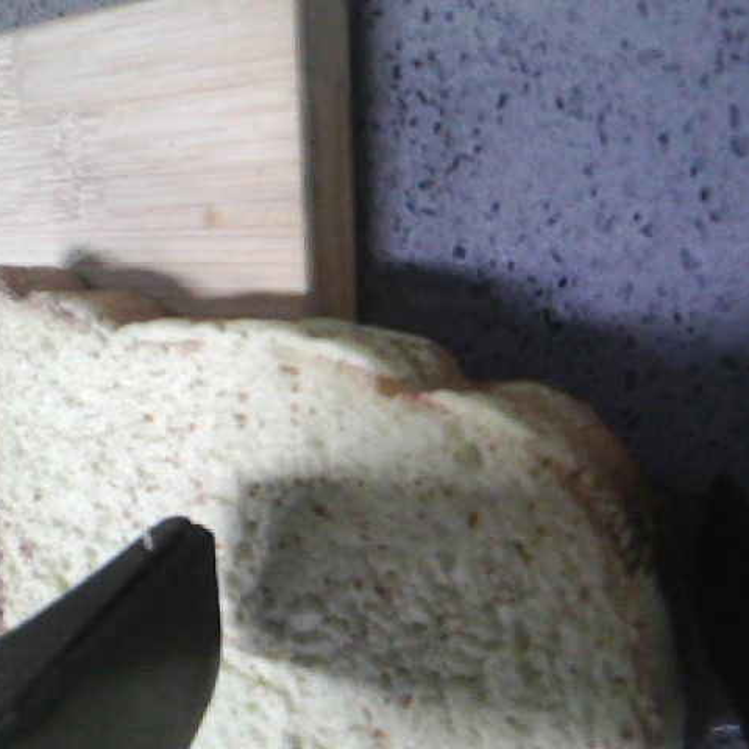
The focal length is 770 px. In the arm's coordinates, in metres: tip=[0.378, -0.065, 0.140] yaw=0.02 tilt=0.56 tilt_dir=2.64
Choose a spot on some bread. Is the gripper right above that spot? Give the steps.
Bread: at (437, 576)
Where the gripper would land: (454, 567)
Offset right in the picture ≈ -0.001 m
Offset up in the picture ≈ -0.001 m
Picture right, in the arm's axes = (cos(yaw), sin(yaw)) = (cos(0.02), sin(0.02)) = (1.000, 0.020)
Picture up, in the arm's axes = (-sin(yaw), cos(yaw)) = (-0.020, 1.000)
Move = offset right * picture right + offset up * picture up = -0.001 * (1.000, 0.020) + (-0.001) * (-0.020, 1.000) = (-0.001, -0.001) m
Target = tip + move = (0.378, -0.065) + (-0.001, -0.001) = (0.377, -0.066) m
Length of the move = sqrt((-0.001)^2 + (-0.001)^2) = 0.001 m
Lined up (within 0.02 m)? 0.001 < 0.02, so yes
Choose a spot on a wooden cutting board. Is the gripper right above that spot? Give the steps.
Wooden cutting board: at (156, 144)
Where the gripper would land: (454, 567)
Offset right in the picture ≈ -0.071 m
Offset up in the picture ≈ 0.071 m
Picture right, in the arm's axes = (cos(yaw), sin(yaw)) = (cos(0.02), sin(0.02)) = (1.000, 0.020)
Picture up, in the arm's axes = (-sin(yaw), cos(yaw)) = (-0.020, 1.000)
Move = offset right * picture right + offset up * picture up = -0.071 * (1.000, 0.020) + 0.071 * (-0.020, 1.000) = (-0.072, 0.070) m
Target = tip + move = (0.378, -0.065) + (-0.072, 0.070) = (0.306, 0.005) m
Length of the move = sqrt((-0.072)^2 + 0.070^2) = 0.100 m
Lined up (within 0.02 m)? 0.100 >= 0.02, so no
